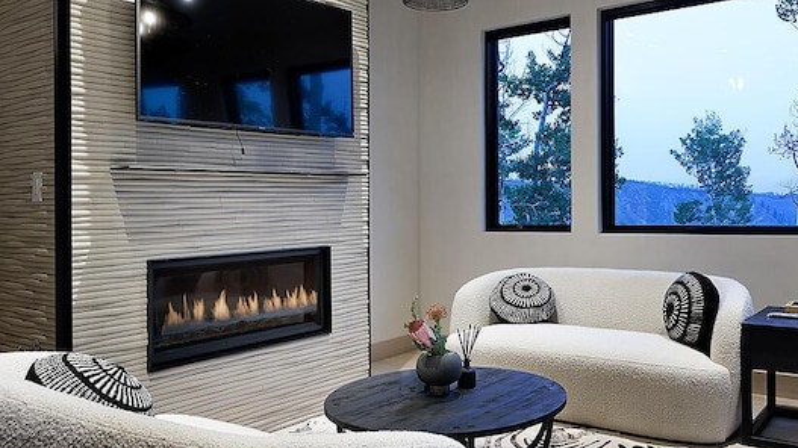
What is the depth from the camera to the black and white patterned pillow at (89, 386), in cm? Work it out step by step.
Edges: (29, 367), (153, 403)
Real size across the view ≈ 33.4 cm
Apparent size = √((153 - 29)² + (403 - 367)²) = 129 px
Focal length ≈ 690 px
Distance from the camera = focal length × real size / apparent size = 690 × 33.4 / 129 = 178.7 cm
